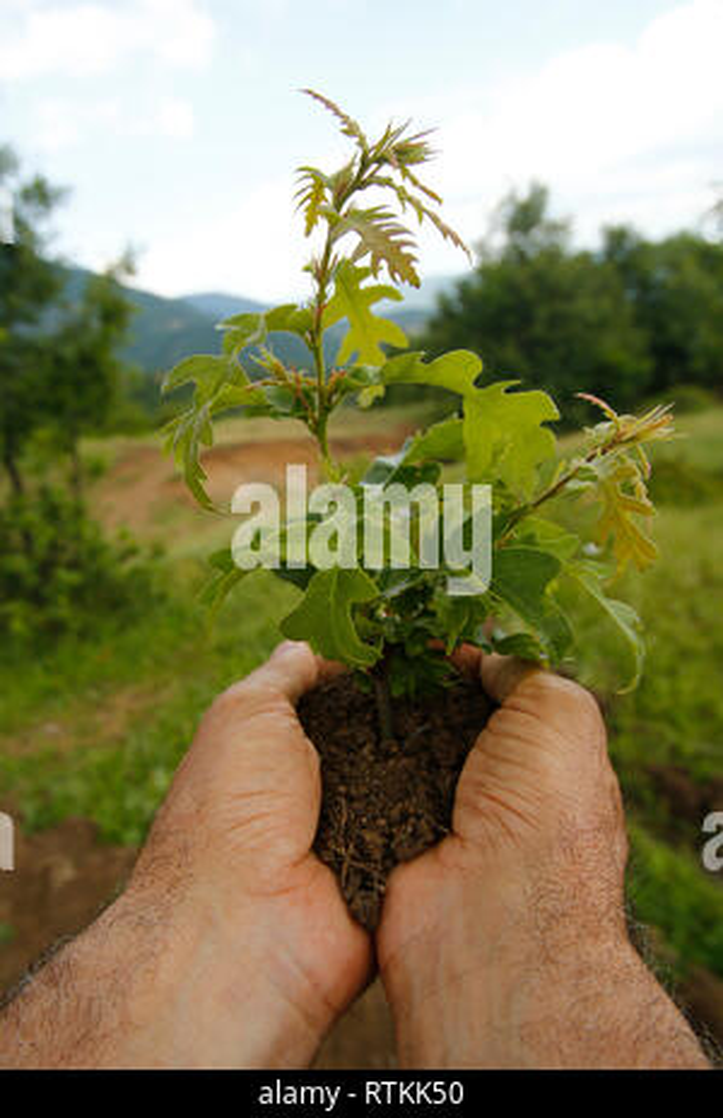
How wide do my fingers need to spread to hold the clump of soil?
around 85 millimeters
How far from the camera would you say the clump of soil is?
around 289 millimeters
